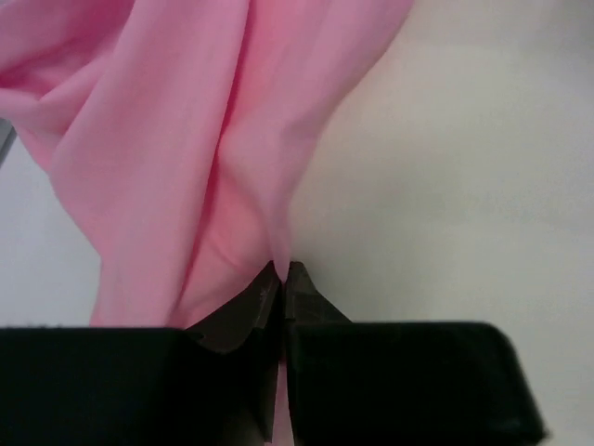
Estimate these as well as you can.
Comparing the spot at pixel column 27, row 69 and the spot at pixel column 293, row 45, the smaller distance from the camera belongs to the spot at pixel column 293, row 45.
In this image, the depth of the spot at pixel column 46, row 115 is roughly 0.17 m.
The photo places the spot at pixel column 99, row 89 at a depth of 0.15 m.
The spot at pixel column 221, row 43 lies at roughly 0.14 m from the camera.
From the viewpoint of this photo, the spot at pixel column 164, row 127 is 0.16 m away.
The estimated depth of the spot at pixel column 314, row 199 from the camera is 0.15 m.
